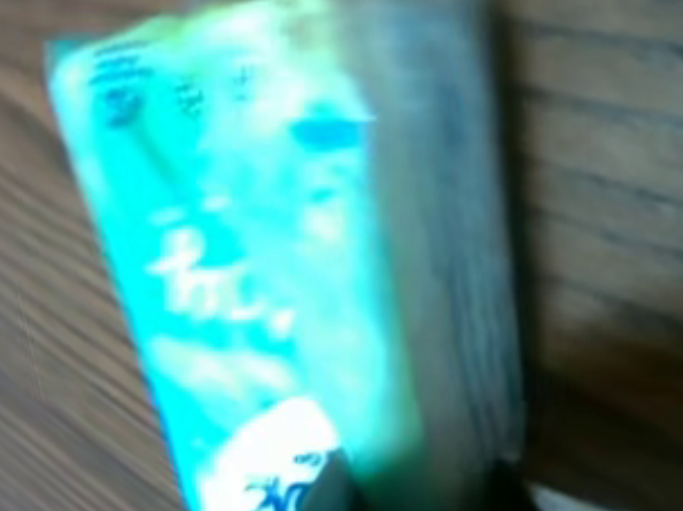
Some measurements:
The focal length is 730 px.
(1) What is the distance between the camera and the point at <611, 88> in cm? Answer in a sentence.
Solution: The range from the camera to the point at <611, 88> is 8.0cm.
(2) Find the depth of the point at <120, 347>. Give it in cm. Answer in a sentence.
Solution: The photo places the point at <120, 347> at a depth of 15.1cm.
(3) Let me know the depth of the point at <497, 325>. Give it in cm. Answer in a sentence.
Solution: In this image, the depth of the point at <497, 325> is roughly 8.7cm.
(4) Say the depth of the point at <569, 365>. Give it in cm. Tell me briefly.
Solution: The point at <569, 365> is at a depth of 9.3cm.
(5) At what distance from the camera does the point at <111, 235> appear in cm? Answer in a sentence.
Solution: The distance between the lens and the point at <111, 235> is 9.3cm.
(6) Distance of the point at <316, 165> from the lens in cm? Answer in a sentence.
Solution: Seen from the camera, the point at <316, 165> lies at a depth of 7.4cm.
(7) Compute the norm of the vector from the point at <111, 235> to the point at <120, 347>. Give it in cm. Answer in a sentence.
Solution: Measured point to point, the point at <111, 235> and the point at <120, 347> are 6.4cm apart.
